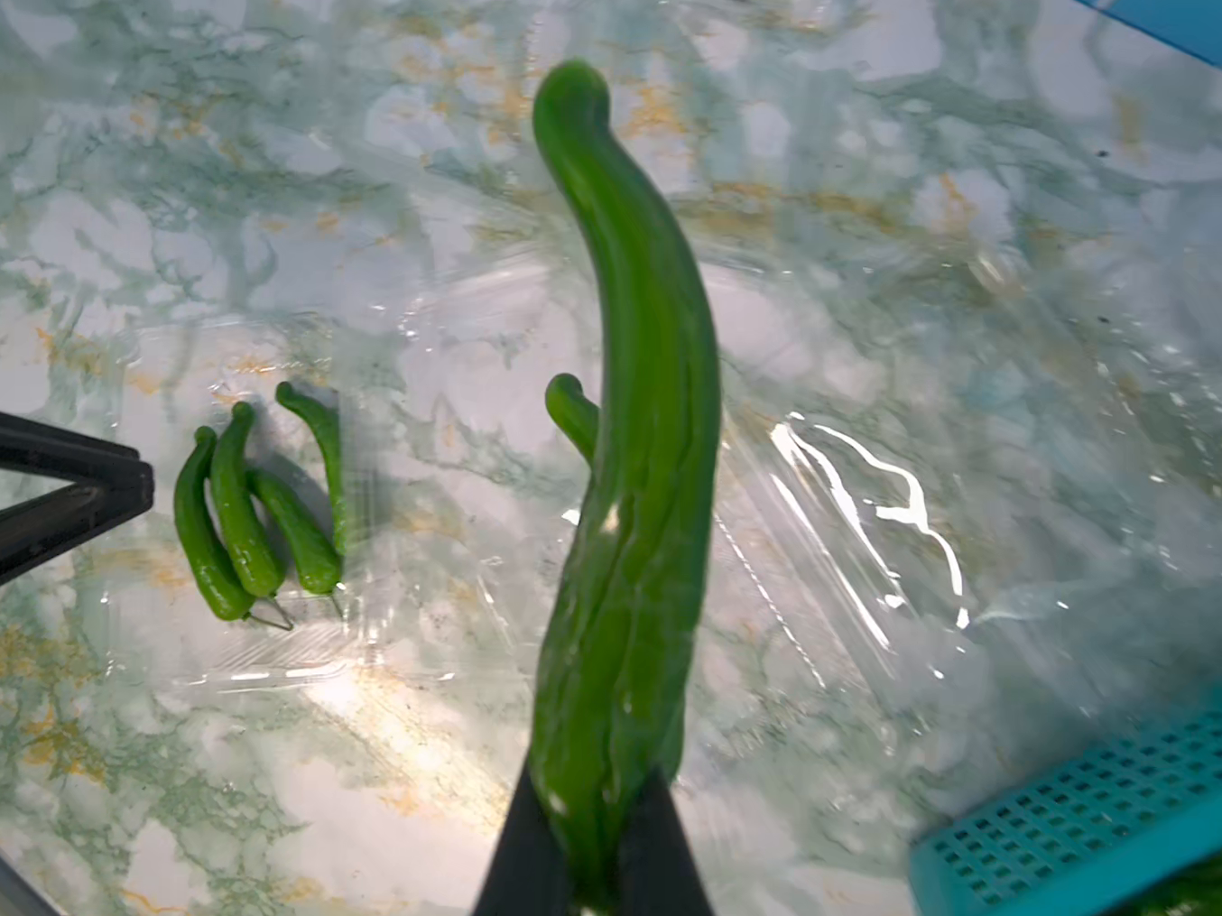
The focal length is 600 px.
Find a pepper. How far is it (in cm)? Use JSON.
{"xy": [314, 555], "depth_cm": 31.9}
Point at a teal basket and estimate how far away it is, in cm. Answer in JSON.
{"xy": [1060, 848], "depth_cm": 22.1}
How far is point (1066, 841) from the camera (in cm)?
22.4
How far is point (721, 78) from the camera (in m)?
0.353
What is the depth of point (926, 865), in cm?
26.5
